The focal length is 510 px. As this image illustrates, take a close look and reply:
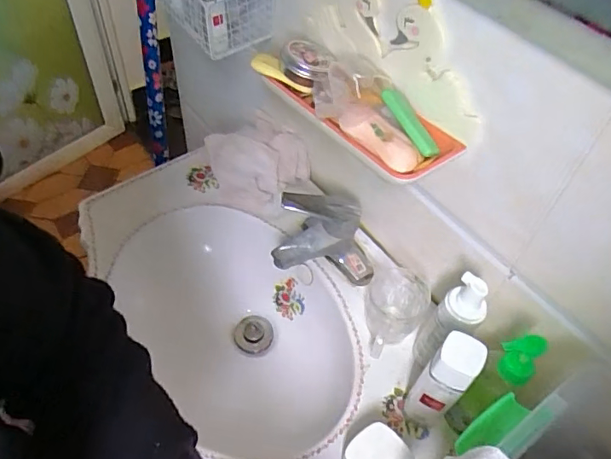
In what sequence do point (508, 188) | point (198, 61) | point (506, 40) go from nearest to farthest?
point (506, 40)
point (508, 188)
point (198, 61)

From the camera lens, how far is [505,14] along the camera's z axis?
415mm

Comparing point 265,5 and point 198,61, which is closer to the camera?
point 265,5

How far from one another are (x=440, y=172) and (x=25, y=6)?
1371mm

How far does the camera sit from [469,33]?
1.493 feet

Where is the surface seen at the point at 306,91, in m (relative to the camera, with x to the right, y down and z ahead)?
(0.001, -0.164, 0.604)

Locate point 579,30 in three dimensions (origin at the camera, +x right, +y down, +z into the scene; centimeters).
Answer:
(19.5, -14.1, 36.9)

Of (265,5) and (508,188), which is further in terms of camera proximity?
(265,5)

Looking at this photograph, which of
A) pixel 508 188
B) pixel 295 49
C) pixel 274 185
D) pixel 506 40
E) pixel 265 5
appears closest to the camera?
pixel 506 40

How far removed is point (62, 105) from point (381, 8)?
1.459m

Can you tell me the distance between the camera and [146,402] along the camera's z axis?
35.8cm

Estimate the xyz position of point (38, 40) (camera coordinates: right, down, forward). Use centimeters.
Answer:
(-79.2, -56.0, 146.5)

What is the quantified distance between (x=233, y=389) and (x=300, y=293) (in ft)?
0.559

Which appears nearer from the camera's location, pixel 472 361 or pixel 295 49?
pixel 472 361

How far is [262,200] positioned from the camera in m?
0.777

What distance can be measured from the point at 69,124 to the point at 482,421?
1.693 metres

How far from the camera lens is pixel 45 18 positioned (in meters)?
1.460

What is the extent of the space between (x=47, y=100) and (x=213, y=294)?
46.73 inches

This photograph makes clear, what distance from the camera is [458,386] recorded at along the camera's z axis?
0.486 metres

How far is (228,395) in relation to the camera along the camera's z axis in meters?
0.723

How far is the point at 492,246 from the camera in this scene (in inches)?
21.70

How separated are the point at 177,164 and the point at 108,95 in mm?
1180

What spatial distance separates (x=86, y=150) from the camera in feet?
5.835
